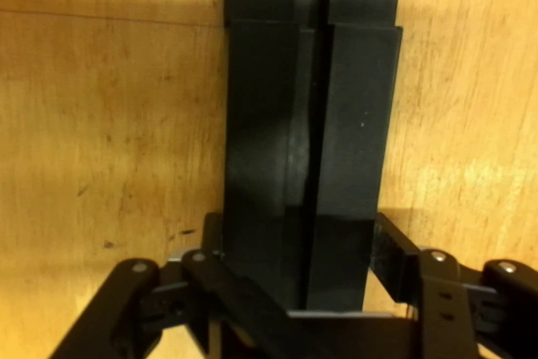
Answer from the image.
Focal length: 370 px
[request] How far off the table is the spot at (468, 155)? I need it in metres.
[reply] 0.000 m
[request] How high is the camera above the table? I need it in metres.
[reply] 0.158 m
